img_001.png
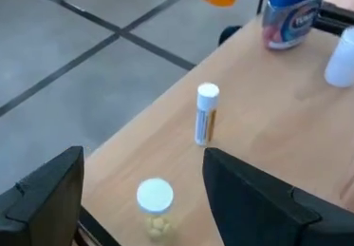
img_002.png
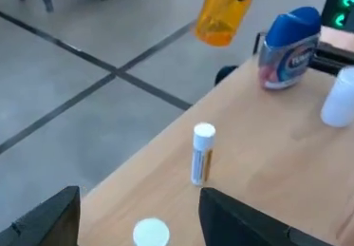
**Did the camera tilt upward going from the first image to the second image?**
yes

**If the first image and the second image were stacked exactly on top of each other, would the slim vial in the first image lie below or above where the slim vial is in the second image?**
above

